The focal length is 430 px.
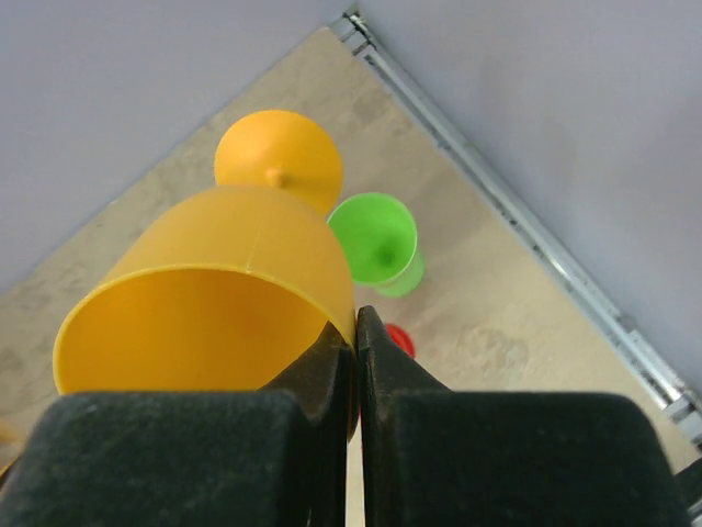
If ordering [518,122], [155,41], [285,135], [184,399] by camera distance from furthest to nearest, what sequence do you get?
[155,41], [518,122], [285,135], [184,399]

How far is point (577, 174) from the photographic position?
0.383 metres

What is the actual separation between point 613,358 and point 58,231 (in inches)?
29.90

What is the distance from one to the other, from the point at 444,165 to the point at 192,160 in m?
0.360

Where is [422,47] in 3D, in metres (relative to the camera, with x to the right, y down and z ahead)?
(0.075, -0.259, 0.500)

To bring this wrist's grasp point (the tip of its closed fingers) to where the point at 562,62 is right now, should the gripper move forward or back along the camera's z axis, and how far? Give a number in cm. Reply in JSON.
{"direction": "forward", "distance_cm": 15.0}

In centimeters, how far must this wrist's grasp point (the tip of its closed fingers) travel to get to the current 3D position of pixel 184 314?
6.2

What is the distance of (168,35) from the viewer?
1.618 feet

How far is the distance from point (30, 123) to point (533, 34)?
0.527 m

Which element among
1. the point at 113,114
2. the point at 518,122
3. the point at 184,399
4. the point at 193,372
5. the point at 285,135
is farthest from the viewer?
the point at 113,114

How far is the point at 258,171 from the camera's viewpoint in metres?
0.229

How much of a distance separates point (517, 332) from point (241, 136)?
15.47 inches

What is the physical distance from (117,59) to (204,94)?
0.126 m

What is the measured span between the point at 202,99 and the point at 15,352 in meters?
0.471

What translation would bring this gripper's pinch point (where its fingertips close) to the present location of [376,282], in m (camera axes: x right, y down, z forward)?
(0.017, -0.004, 0.225)

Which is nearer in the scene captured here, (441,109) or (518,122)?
(518,122)

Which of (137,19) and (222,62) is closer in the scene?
(137,19)

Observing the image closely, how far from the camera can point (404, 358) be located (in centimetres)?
9.8

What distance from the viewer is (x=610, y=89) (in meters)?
0.275

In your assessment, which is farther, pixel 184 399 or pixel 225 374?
pixel 225 374

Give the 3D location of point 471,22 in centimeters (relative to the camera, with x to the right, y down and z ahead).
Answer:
(9.9, -21.6, 37.4)

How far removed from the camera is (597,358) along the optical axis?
47.6 cm

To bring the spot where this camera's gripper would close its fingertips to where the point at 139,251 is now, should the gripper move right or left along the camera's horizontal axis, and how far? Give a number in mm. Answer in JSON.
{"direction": "left", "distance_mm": 54}

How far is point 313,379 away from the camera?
0.283ft

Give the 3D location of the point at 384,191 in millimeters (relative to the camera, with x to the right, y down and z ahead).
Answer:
(33, -100, 555)

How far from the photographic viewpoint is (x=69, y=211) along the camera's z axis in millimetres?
612

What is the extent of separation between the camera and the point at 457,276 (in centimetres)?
52.1
